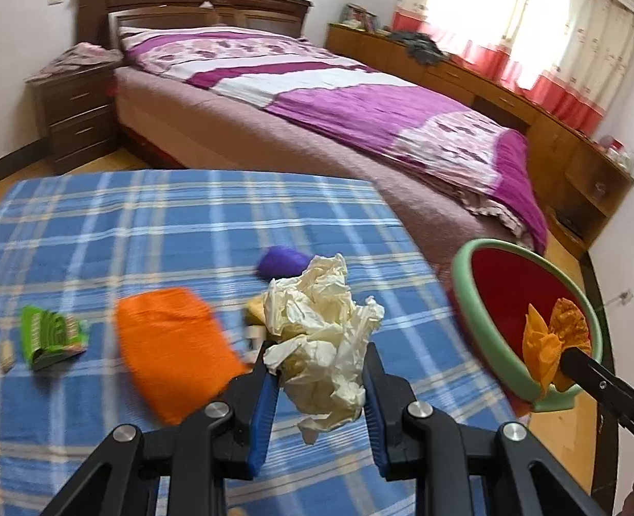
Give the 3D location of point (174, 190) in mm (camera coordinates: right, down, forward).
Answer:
(-177, -85, 358)

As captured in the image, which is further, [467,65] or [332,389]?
[467,65]

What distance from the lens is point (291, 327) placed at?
11.2 centimetres

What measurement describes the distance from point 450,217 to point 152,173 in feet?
2.07

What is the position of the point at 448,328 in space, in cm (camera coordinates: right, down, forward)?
(13.3, 7.1, 29.6)

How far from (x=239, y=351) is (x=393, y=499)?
15.9cm

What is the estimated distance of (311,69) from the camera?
57.69 inches

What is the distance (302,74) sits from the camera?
134.0cm

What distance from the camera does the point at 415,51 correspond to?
2.44 metres

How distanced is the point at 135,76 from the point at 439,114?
1447mm

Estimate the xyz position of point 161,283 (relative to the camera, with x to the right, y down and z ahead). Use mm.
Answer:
(-138, 21, 256)

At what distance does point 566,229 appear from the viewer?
1913 millimetres

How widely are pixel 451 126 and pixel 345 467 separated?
1.32 m

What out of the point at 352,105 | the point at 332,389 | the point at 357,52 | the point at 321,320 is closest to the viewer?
the point at 332,389

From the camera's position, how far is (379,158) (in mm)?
801

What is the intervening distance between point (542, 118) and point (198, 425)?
3.14 metres

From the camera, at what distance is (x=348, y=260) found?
1.097 feet

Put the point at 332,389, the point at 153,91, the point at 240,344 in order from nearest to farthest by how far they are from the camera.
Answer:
the point at 332,389 → the point at 240,344 → the point at 153,91

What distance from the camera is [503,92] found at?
2.24 meters

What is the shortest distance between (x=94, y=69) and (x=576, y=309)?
181.2 cm

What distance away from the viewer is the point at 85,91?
41.98 inches

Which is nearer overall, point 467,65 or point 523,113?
point 523,113
